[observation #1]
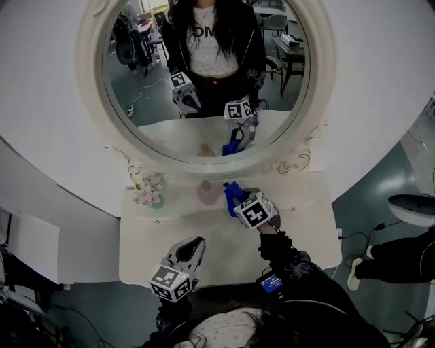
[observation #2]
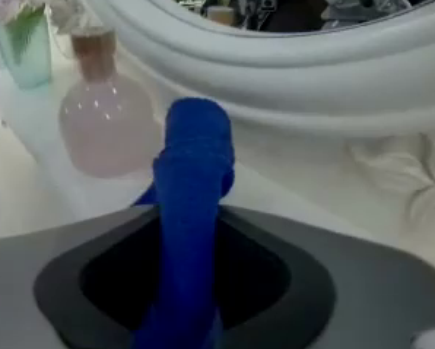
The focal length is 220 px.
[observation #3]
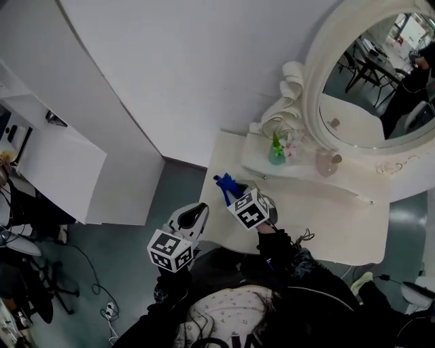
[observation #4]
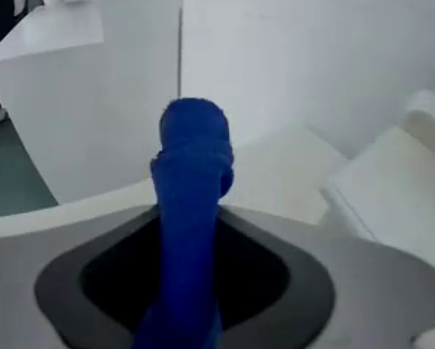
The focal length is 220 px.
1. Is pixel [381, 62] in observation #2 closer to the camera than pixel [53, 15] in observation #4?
Yes
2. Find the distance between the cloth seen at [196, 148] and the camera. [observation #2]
9.7 centimetres
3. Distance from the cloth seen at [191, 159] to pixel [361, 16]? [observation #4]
27.2 centimetres
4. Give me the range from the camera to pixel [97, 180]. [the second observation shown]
16.1 centimetres
